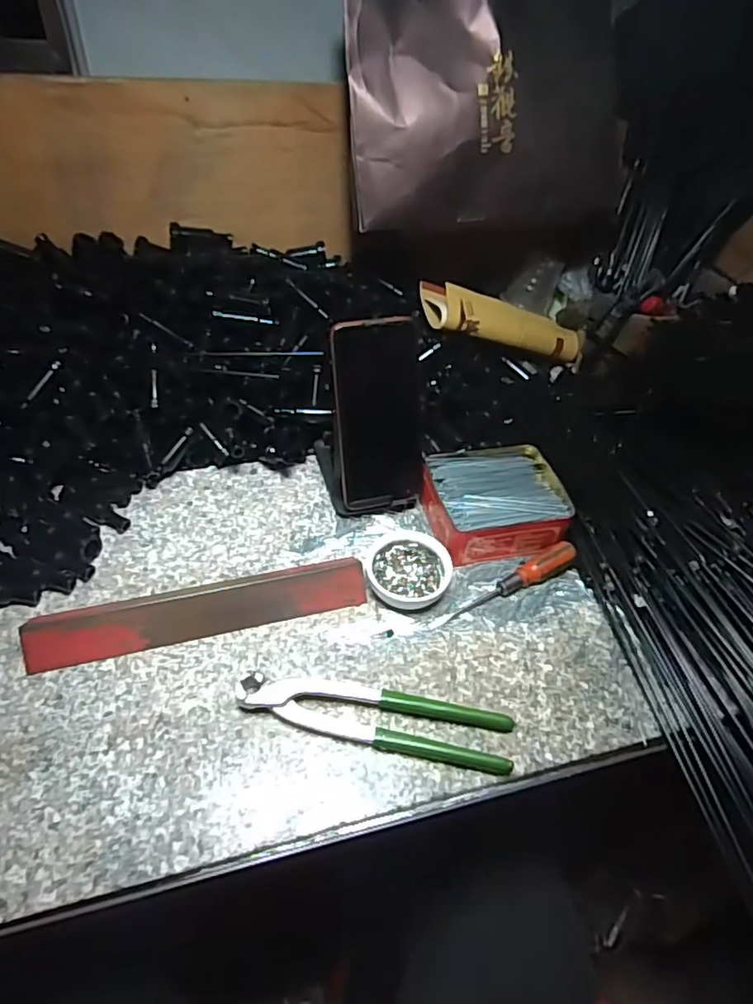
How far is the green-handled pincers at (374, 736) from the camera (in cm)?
42.8
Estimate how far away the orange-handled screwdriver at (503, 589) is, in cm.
51.2
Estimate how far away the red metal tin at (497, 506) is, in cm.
56.4
